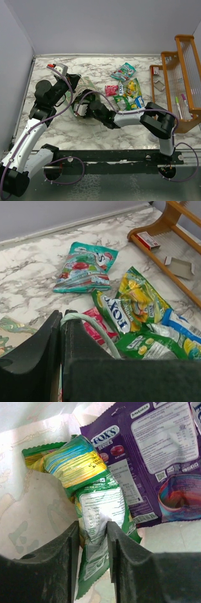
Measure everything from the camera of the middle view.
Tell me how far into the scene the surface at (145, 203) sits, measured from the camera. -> 93 centimeters
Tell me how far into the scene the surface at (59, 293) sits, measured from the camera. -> 57 centimeters
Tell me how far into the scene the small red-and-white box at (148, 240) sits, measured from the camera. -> 72 centimeters
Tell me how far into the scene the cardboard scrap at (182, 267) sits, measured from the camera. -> 70 centimeters
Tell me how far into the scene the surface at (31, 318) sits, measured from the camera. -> 52 centimeters
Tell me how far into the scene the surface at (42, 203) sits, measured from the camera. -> 65 centimeters
